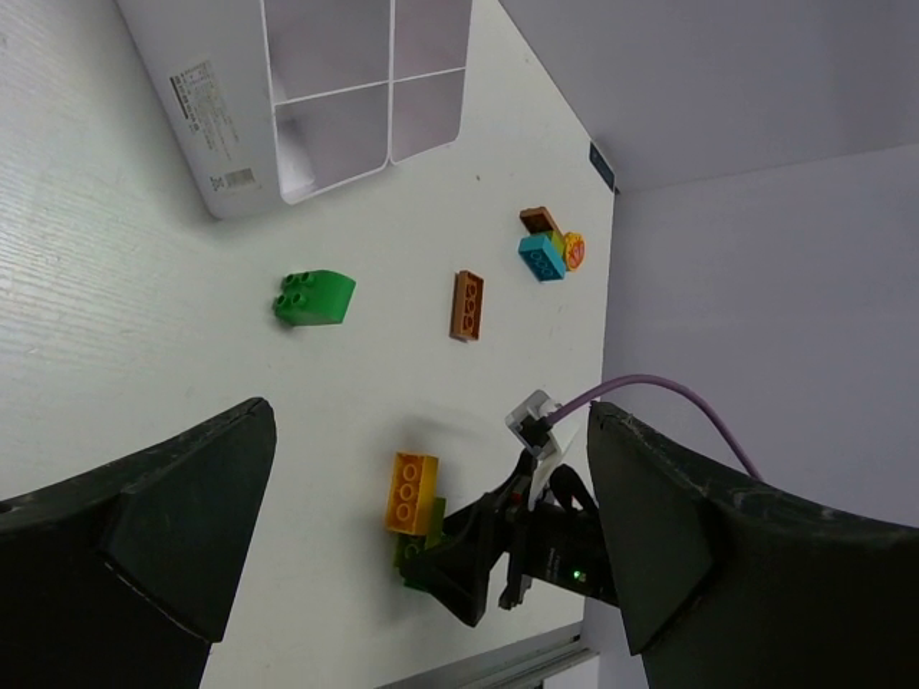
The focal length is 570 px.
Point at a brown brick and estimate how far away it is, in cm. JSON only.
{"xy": [467, 305], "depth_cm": 54.9}
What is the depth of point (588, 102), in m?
0.781
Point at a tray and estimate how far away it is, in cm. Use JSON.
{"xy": [217, 164], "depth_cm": 31.4}
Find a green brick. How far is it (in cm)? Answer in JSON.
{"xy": [313, 300], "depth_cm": 36.6}
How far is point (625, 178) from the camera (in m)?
0.945
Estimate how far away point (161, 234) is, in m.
0.318
